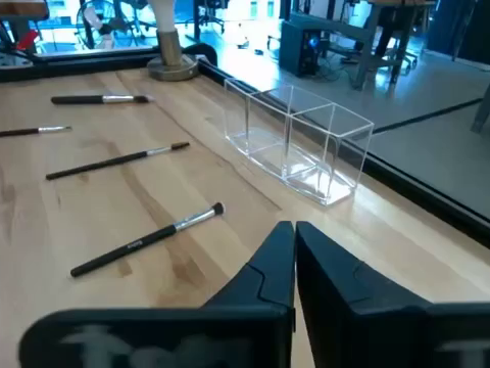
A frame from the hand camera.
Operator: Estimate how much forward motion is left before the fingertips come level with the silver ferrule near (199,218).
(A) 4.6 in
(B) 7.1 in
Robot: B
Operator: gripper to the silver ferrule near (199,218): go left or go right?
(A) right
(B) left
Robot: B
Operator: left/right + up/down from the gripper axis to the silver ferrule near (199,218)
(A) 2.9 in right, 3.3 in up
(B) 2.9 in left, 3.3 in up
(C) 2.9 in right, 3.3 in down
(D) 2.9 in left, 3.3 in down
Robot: D
